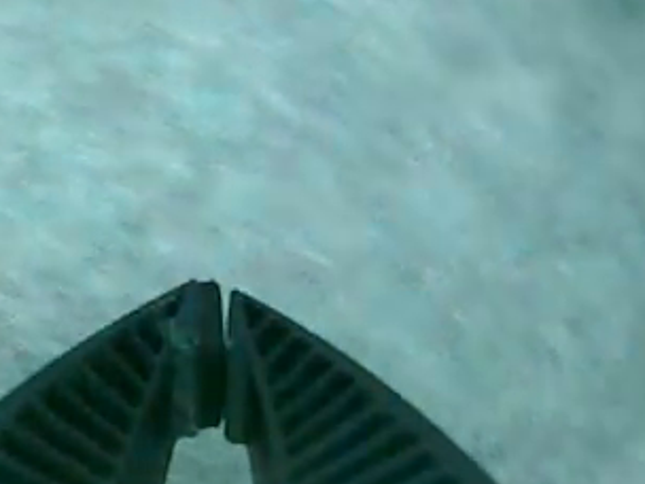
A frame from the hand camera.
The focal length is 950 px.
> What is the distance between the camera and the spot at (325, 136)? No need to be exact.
The spot at (325, 136) lies at roughly 22cm from the camera.
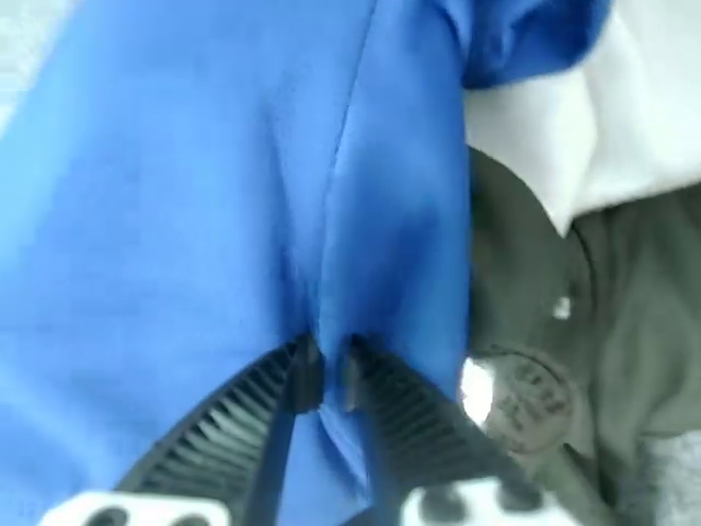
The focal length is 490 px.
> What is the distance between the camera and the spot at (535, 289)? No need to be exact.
The spot at (535, 289) lies at roughly 12cm from the camera.
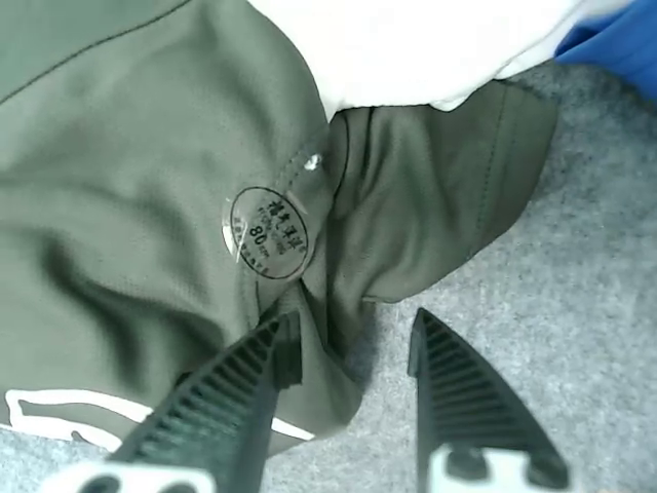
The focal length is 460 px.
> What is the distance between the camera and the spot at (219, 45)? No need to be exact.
The spot at (219, 45) lies at roughly 14cm from the camera.
